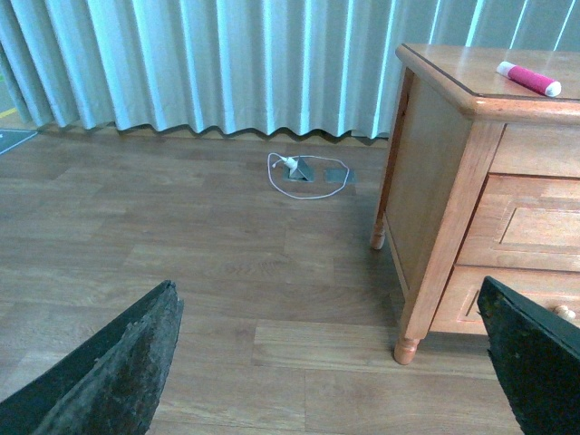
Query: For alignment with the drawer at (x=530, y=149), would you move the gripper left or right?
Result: right
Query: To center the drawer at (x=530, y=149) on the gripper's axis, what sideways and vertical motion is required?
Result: right: 27.9 centimeters and down: 7.2 centimeters
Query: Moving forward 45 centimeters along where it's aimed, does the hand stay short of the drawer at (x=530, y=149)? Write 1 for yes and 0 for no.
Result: 0
